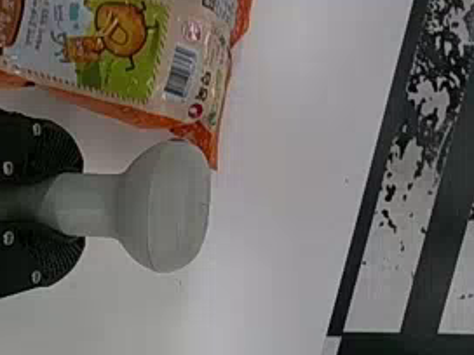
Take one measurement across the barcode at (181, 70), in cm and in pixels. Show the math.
Actual size ≈ 3.2 cm
Endpoints: (175, 96), (188, 49)
Size in the image = √((188 − 175)² + (96 − 49)²) = 49 px
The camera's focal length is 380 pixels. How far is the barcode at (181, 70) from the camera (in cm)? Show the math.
Distance = focal length × actual size / size in the image = 380 × 3.2 / 49 = 24.8 cm
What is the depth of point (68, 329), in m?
0.320
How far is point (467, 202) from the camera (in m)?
1.898
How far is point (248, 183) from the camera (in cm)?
38.0
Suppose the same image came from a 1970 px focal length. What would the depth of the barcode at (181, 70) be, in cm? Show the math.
Distance = focal length × actual size / size in the image = 1970 × 3.2 / 49 = 128.7 cm
